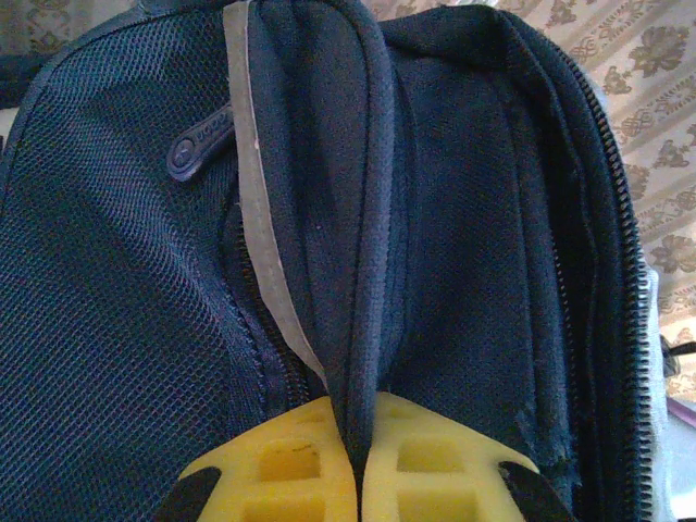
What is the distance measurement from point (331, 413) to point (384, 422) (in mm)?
11

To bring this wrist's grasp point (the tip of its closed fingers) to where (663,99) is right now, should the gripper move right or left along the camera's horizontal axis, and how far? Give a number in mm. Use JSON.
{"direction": "right", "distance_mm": 454}

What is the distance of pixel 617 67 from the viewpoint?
0.64 m

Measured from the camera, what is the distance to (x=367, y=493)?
58 millimetres

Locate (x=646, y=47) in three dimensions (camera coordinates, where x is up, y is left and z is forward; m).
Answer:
(0.310, -0.426, 0.607)

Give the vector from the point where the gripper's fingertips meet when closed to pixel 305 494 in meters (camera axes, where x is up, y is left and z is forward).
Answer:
(0.001, 0.008, -0.034)

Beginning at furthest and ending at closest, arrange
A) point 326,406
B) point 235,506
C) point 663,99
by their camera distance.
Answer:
point 663,99 → point 326,406 → point 235,506

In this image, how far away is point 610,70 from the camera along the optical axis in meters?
0.64

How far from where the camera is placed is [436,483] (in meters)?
0.06

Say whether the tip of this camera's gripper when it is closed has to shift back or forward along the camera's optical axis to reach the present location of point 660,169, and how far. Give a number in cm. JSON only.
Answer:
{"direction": "forward", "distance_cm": 54.8}

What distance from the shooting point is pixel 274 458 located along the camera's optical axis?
71mm

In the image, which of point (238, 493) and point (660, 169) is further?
point (660, 169)

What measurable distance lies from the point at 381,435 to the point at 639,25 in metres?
0.77

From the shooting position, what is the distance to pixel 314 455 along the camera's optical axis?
7.1cm

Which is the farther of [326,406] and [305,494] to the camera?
[326,406]

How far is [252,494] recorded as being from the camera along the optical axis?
0.06m

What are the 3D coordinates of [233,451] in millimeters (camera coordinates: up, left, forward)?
(-31, 19, 69)

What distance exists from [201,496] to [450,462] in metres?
0.04

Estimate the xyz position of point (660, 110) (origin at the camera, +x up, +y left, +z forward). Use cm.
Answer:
(22.3, -45.6, 61.8)

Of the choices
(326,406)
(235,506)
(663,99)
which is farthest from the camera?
(663,99)

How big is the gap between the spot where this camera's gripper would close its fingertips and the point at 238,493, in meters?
0.04

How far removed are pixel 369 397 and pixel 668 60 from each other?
2.465ft

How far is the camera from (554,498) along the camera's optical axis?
0.06m

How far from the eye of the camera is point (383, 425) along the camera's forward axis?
2.98 inches
